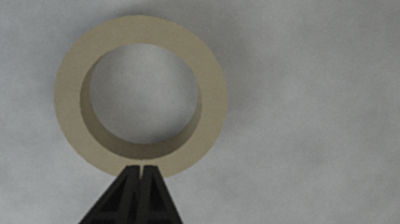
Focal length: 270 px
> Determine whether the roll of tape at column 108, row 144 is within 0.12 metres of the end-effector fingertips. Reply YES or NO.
YES
